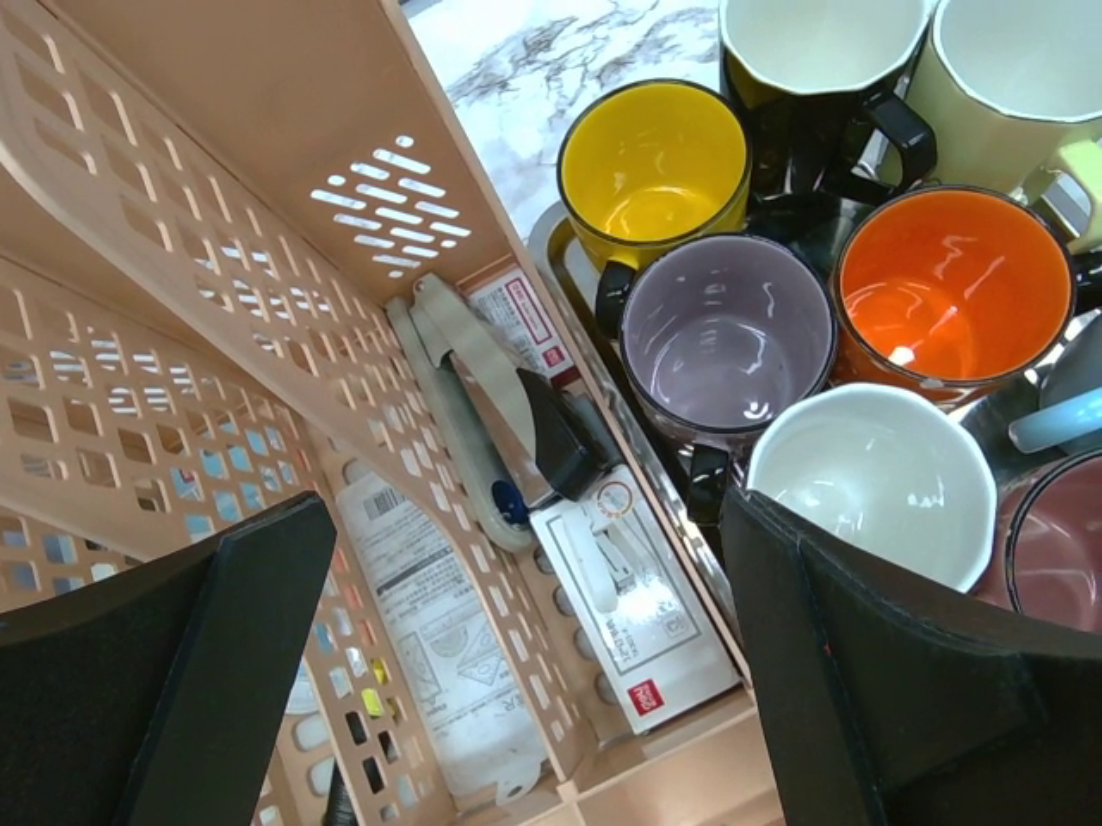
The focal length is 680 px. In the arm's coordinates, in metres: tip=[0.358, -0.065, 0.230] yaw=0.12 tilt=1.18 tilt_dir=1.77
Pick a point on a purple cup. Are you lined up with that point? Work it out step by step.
Purple cup: pixel (729, 331)
Spot straight below the gripper: (613, 567)
Error right in the picture ~ 0.062 m
Error up in the picture ~ 0.123 m
Picture right, in the arm's axes = (cos(yaw), sin(yaw)) = (cos(0.12), sin(0.12)) = (0.993, 0.120)
Picture up, in the arm's axes = (-sin(yaw), cos(yaw)) = (-0.120, 0.993)
Move = error right * picture right + error up * picture up = 0.062 * (0.993, 0.120) + 0.123 * (-0.120, 0.993) = (0.047, 0.130) m
Goal = tip + move = (0.358, -0.065) + (0.047, 0.130) = (0.405, 0.065) m
Length of the move = sqrt(0.047**2 + 0.130**2) = 0.138 m
Lined up (within 0.02 m)? 0.138 >= 0.02, so no
